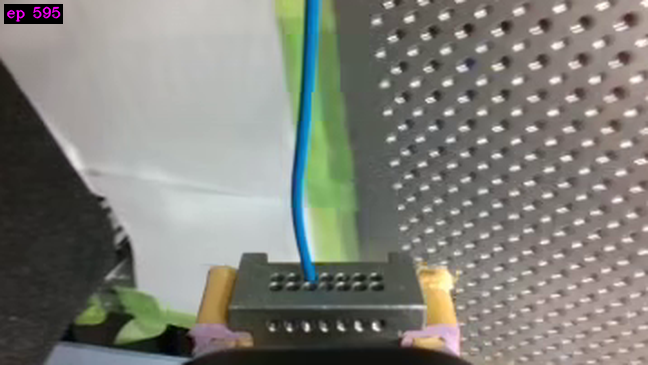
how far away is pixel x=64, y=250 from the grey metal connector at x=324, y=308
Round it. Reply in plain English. That's roughly 53 centimetres.
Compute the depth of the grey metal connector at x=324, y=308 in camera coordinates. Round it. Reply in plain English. It's 11 centimetres away.
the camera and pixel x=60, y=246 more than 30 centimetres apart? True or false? true
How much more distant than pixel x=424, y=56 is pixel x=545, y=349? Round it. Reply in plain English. Pixel x=545, y=349 is farther by 11 centimetres.
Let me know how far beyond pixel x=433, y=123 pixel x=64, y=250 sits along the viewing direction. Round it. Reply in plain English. By about 21 centimetres.
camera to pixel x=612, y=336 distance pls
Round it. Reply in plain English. It's about 40 centimetres away.
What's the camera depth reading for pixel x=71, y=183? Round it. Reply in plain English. That's 58 centimetres.
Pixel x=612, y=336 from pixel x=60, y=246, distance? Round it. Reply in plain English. Approximately 52 centimetres.
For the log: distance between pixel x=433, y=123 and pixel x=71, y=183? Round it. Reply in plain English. ~41 centimetres
